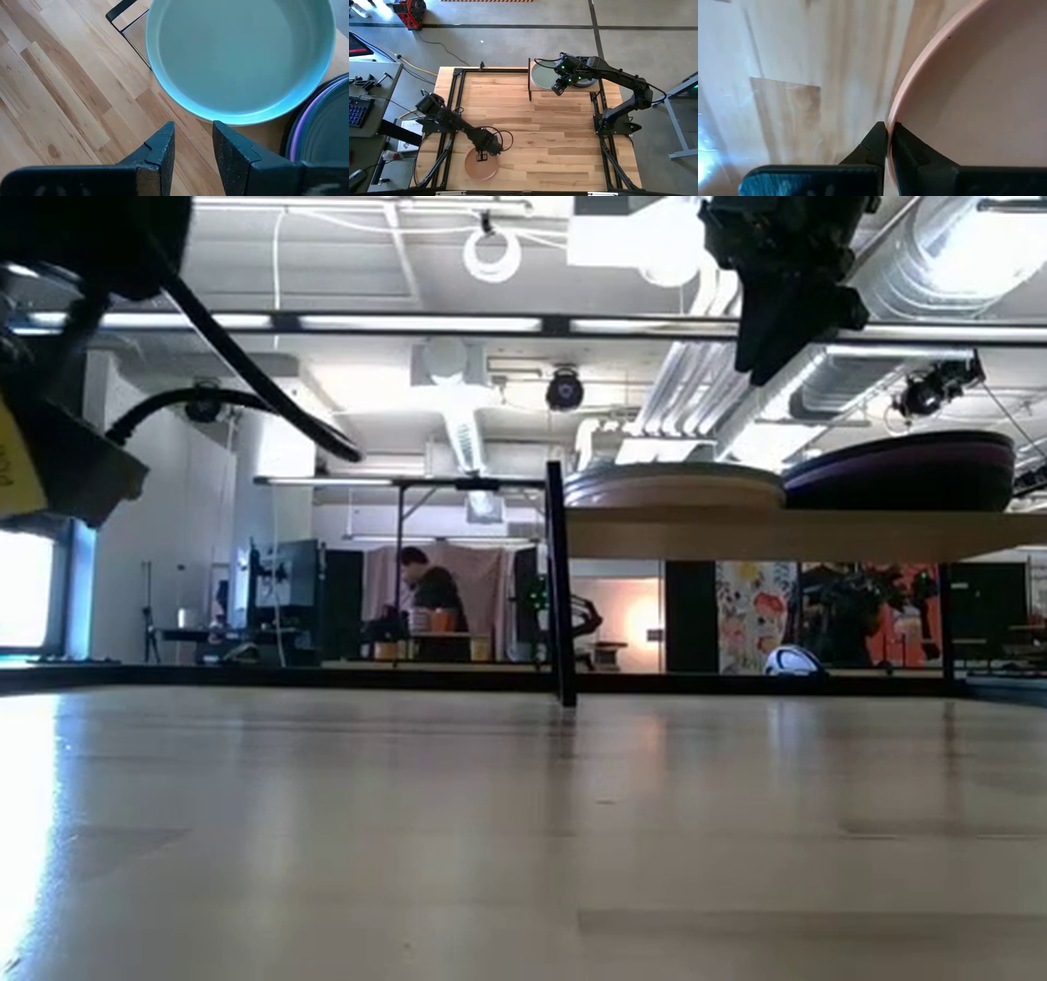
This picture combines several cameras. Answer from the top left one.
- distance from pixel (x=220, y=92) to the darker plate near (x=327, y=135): 10.7 cm
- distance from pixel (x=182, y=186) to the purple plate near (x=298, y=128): 25.0 cm
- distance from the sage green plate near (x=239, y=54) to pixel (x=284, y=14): 6.0 cm
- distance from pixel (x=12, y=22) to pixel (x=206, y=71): 47.4 cm
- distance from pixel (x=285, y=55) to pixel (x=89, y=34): 37.7 cm
